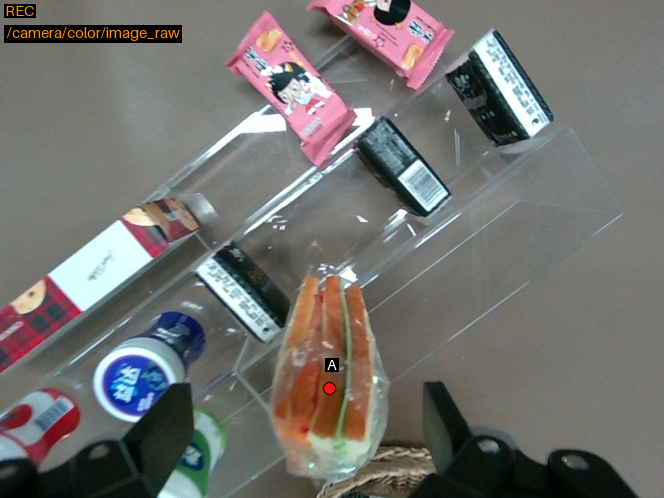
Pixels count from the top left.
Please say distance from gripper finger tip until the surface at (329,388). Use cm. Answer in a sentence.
The surface at (329,388) lies roughly 4.3 cm from the fingertips.
